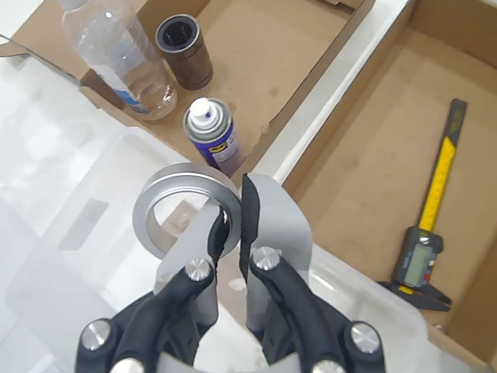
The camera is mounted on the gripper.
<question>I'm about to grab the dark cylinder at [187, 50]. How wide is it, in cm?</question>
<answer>Best guess: 4.8 cm.</answer>
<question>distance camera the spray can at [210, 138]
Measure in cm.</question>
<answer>Depth: 23.2 cm.</answer>
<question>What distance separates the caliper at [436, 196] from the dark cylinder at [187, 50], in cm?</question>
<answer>Around 30.6 cm.</answer>
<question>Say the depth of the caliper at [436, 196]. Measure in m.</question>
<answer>Looks like 0.273 m.</answer>
